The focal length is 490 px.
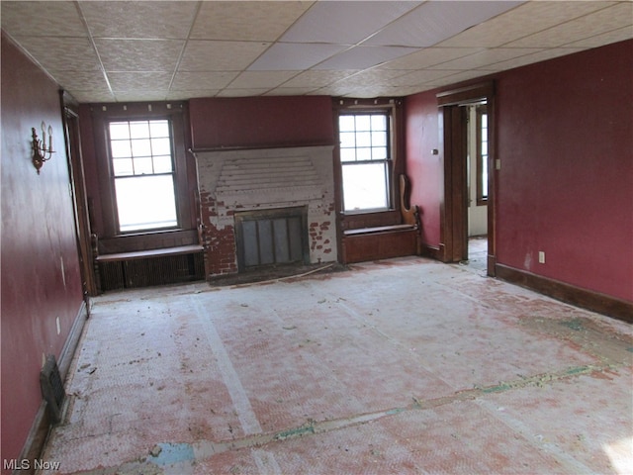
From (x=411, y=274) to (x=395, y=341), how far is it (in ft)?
7.88

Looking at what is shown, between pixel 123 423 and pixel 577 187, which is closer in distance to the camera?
pixel 123 423

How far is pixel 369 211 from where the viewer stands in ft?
25.0

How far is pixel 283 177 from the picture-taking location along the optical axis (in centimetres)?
667

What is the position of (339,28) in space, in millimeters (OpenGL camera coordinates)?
(154, 1382, -3215)

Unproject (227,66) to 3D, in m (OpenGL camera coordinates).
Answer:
(-0.78, 1.50, -4.29)

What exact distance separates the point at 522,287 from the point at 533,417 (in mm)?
2863

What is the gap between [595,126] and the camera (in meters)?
4.40

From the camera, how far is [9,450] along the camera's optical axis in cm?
224

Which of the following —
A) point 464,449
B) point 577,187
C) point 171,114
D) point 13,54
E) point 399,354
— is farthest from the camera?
point 171,114

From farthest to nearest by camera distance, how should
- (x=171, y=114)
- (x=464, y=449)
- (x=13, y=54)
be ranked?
(x=171, y=114), (x=13, y=54), (x=464, y=449)

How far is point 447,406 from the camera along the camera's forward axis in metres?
3.02

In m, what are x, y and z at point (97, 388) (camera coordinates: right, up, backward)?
(-1.56, -1.07, -3.46)

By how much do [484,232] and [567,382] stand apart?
573 cm

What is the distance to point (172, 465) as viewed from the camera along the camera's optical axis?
2.54 meters

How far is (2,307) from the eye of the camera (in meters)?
2.35

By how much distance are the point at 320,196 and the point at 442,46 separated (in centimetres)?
327

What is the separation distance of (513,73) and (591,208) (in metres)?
1.76

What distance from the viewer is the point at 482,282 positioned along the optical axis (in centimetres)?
581

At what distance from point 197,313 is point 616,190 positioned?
13.7 feet

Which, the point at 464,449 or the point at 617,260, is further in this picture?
the point at 617,260

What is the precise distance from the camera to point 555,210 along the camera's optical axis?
4.96 metres
